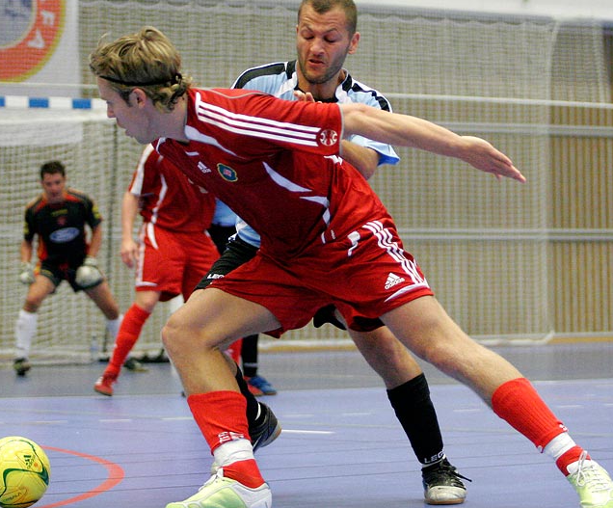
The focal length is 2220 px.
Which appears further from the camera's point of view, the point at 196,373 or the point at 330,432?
the point at 330,432

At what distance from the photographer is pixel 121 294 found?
26464 millimetres

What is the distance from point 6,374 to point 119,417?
790 centimetres

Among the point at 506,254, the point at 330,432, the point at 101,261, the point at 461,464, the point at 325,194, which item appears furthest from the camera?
the point at 506,254

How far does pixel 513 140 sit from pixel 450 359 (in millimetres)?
25697

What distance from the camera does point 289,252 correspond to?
704cm

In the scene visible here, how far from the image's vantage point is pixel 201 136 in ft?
21.1

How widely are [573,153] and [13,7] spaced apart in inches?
559

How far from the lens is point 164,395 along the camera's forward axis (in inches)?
620

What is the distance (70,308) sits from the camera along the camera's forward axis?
81.7 feet

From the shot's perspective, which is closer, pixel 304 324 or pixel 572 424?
pixel 304 324

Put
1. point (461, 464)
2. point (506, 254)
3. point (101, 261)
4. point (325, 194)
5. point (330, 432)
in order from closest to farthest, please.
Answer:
1. point (325, 194)
2. point (461, 464)
3. point (330, 432)
4. point (101, 261)
5. point (506, 254)

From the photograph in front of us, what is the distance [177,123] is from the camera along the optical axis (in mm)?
6479

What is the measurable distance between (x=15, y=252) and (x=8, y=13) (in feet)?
13.0

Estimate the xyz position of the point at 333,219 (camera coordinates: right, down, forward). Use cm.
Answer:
(8, -11, 694)

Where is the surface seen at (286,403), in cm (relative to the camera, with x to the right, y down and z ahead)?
(-13, 98, 1458)

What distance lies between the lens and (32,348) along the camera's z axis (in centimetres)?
2462

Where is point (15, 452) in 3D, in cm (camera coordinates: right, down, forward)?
(-93, 63, 709)

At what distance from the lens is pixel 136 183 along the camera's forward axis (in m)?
15.8

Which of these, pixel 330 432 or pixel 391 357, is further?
pixel 330 432

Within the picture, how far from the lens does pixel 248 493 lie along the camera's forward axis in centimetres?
667

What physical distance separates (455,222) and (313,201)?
26024 millimetres

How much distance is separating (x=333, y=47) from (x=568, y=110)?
27.1 meters
